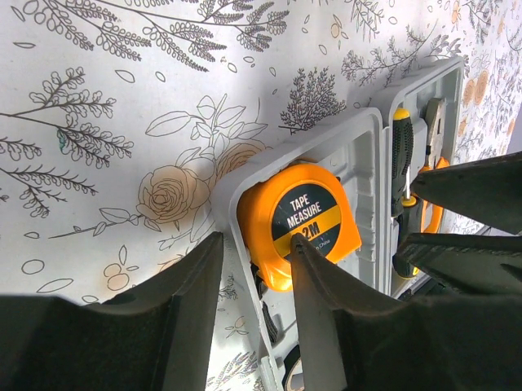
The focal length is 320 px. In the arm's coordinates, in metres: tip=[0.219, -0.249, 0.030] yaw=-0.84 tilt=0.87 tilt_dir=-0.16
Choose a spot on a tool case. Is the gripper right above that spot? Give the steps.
Tool case: at (367, 142)
Going straight down, the gripper lands at: (254, 239)
Gap right in the image ≈ 0.093 m
Gap up in the image ≈ 0.033 m
Image right, in the arm's axes = (cos(yaw), sin(yaw)) = (cos(-0.84), sin(-0.84)) = (0.667, -0.745)
Image up, in the arm's axes = (-sin(yaw), cos(yaw)) = (0.745, 0.667)
Move = gap right × image right + gap up × image up = 0.093 × (0.667, -0.745) + 0.033 × (0.745, 0.667) = (0.087, -0.047) m
New position = tip + move = (0.219, -0.249) + (0.087, -0.047) = (0.306, -0.296) m
Distance to move = √(0.087² + (-0.047)²) = 0.099 m
Lined up (within 0.02 m)? 0.099 ≥ 0.02, so no
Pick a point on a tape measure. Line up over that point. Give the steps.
Tape measure: at (303, 199)
Going straight down, the gripper lands at: (254, 239)
Gap right in the image ≈ 0.022 m
Gap up in the image ≈ 0.016 m
Image right, in the arm's axes = (cos(yaw), sin(yaw)) = (cos(-0.84), sin(-0.84)) = (0.667, -0.745)
Image up, in the arm's axes = (-sin(yaw), cos(yaw)) = (0.745, 0.667)
Move = gap right × image right + gap up × image up = 0.022 × (0.667, -0.745) + 0.016 × (0.745, 0.667) = (0.027, -0.006) m
New position = tip + move = (0.219, -0.249) + (0.027, -0.006) = (0.246, -0.255) m
Distance to move = √(0.027² + (-0.006)²) = 0.028 m
Lined up before the move (within 0.02 m)? 0.028 ≥ 0.02, so no
